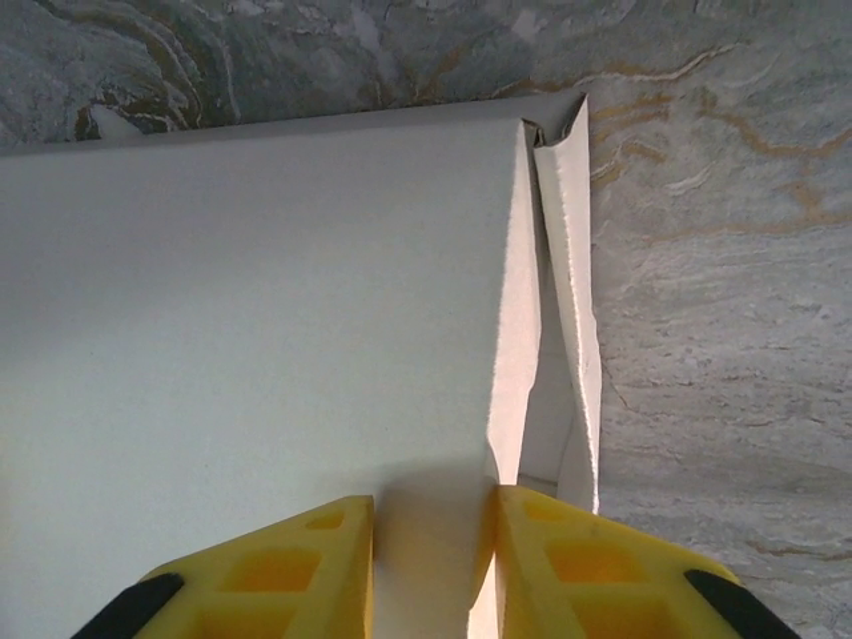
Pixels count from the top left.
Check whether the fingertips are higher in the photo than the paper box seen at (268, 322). No
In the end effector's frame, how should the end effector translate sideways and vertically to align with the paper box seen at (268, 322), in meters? Left 0.033 m, up 0.027 m
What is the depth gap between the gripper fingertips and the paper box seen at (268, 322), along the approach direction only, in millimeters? 24 mm
